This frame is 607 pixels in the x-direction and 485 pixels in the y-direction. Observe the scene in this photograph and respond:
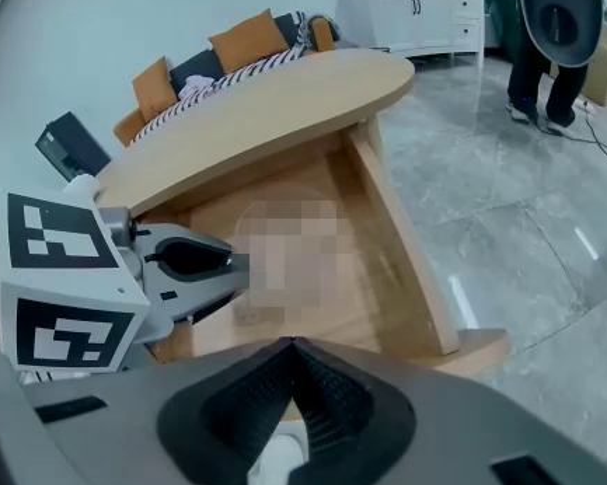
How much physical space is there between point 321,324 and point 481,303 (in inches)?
18.60

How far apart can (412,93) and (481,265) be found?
1.238 meters

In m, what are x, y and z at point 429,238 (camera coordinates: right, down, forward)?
(0.369, -0.009, 0.570)

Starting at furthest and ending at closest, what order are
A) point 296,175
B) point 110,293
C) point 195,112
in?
point 195,112
point 296,175
point 110,293

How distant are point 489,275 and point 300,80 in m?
0.638

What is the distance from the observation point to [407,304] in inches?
8.19

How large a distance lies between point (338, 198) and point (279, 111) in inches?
5.53

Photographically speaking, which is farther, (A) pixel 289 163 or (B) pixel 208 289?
(A) pixel 289 163

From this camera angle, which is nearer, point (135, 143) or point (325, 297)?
point (325, 297)

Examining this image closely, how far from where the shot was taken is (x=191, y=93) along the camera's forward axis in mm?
1306

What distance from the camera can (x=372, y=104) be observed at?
0.637ft

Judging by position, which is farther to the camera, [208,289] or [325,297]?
[325,297]

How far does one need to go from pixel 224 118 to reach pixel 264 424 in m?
0.393

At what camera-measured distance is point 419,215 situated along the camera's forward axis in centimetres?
62.3

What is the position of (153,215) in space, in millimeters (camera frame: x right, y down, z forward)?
(-248, -44, 304)

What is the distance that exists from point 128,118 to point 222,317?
195.7cm

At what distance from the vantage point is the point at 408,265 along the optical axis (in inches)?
7.09

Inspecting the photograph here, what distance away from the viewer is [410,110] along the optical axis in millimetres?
998

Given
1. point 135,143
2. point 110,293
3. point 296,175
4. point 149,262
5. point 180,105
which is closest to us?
point 110,293

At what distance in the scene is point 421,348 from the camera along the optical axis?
0.602 ft

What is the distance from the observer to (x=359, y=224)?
0.850ft

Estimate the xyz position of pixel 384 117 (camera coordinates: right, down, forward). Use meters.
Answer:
(0.448, -0.681, 1.012)

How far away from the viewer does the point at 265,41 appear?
3.916 feet
